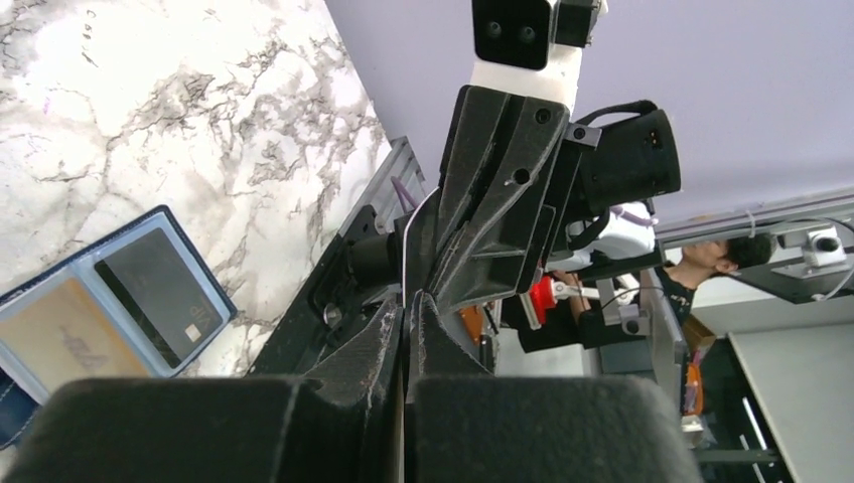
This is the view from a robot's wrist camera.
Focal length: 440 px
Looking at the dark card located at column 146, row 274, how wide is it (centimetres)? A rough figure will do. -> 5 centimetres.
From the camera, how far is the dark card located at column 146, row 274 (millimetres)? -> 287 millimetres.
